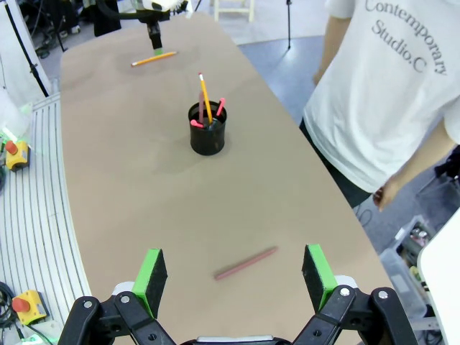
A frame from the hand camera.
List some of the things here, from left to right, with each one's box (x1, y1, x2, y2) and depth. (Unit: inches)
- black pencil cup: [188, 101, 227, 155], 22.0 in
- white stool: [211, 0, 255, 22], 93.9 in
- red pencil: [214, 247, 278, 280], 18.9 in
- clear plastic bin: [380, 248, 427, 320], 47.6 in

